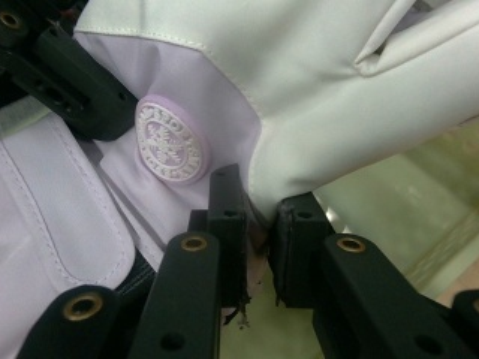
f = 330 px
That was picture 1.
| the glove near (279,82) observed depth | 8.1 centimeters |
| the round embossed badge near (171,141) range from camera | 9.4 centimeters |
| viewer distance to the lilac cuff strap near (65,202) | 9.4 centimeters |
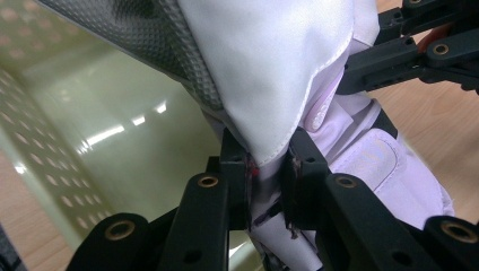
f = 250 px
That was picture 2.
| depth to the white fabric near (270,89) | 7.0 centimeters |
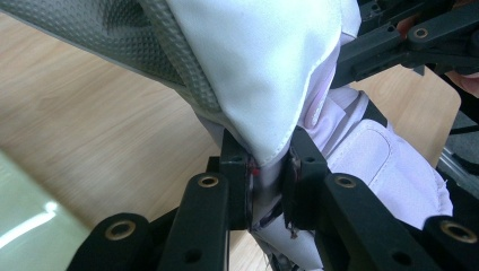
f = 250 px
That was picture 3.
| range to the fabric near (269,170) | 8.7 centimeters |
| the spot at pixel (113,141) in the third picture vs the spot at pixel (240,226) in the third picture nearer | the spot at pixel (240,226) in the third picture |
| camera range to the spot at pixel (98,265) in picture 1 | 8.4 centimeters |
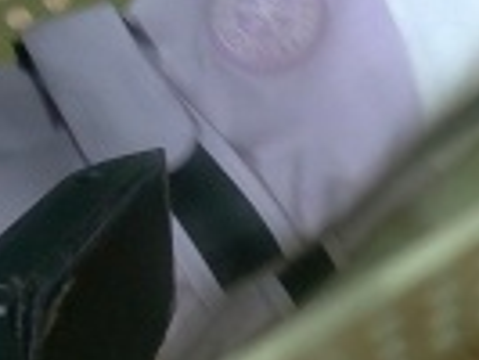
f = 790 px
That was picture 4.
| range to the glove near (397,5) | 19.8 centimeters |
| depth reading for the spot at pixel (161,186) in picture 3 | 25.3 centimeters |
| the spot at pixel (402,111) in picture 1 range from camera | 7.3 centimeters |
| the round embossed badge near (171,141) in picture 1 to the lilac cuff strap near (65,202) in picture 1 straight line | 3.7 centimeters |
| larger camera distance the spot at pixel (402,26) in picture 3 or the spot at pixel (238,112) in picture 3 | the spot at pixel (402,26) in picture 3 |
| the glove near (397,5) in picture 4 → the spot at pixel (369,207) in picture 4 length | 6.0 centimeters |
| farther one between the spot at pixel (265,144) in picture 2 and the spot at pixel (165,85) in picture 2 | the spot at pixel (165,85) in picture 2 |
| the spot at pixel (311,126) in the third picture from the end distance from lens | 9.9 centimeters |
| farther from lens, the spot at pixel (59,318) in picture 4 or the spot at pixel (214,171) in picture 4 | the spot at pixel (214,171) in picture 4 |
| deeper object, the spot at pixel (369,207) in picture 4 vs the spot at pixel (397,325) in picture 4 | the spot at pixel (369,207) in picture 4 |
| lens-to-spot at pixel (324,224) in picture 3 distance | 7.2 centimeters |
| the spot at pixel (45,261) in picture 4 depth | 7.4 centimeters |
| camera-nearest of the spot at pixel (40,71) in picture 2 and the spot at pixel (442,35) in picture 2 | the spot at pixel (442,35) in picture 2 |
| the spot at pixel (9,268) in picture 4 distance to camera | 7.3 centimeters |
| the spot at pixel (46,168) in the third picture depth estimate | 23.3 centimeters |
